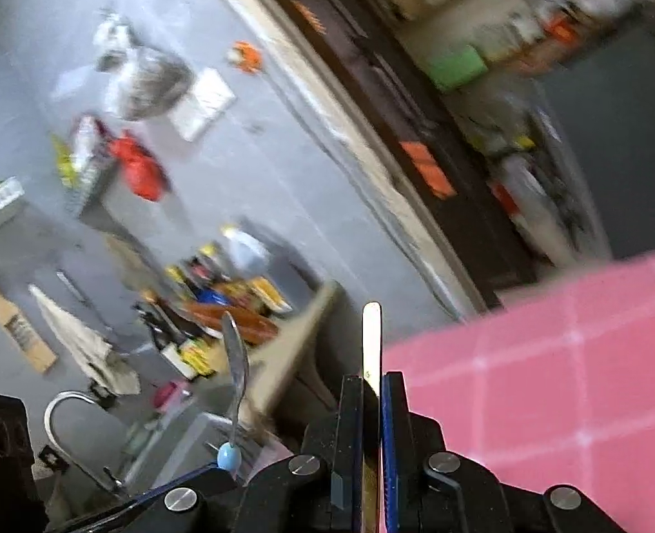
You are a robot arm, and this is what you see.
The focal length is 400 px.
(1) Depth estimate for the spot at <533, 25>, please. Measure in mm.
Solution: ~1349 mm.
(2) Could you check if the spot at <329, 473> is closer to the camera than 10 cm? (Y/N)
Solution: Y.
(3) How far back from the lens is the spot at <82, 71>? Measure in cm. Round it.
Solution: ~84 cm.
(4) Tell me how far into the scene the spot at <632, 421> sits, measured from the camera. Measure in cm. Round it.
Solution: ~21 cm.
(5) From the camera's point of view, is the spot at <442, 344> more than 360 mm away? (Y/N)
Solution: Y.
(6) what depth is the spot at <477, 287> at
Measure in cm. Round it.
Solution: ~87 cm.
